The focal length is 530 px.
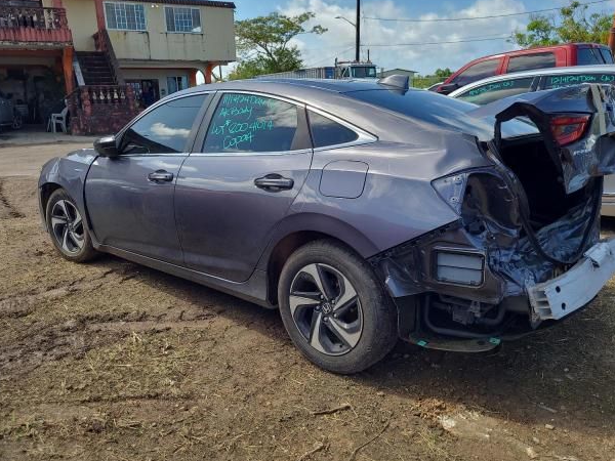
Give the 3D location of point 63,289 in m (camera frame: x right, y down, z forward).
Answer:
(-1.96, 0.47, 4.24)

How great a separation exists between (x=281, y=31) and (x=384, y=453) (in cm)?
4522

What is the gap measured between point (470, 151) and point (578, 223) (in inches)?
42.0

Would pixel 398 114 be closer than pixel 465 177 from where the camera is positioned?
No

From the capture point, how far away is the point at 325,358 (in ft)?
9.66

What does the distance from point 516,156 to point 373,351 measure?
4.52 feet

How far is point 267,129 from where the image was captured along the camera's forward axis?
3230mm

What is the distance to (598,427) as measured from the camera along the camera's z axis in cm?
248

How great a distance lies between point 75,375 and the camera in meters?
2.98

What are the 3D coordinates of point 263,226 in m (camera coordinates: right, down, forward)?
(-0.25, -0.02, 3.05)

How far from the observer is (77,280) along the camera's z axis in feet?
14.5

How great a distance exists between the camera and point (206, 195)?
3.34m

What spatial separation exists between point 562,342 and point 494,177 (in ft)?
4.76

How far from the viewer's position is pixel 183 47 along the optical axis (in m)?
26.5

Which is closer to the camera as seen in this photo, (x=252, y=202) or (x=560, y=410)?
(x=560, y=410)

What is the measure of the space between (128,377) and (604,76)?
5.17 m

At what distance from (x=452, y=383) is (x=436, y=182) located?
115 centimetres

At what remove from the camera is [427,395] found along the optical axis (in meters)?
2.78

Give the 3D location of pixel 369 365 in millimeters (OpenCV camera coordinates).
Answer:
(328, 713, 2805)

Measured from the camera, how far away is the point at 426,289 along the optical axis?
2515mm
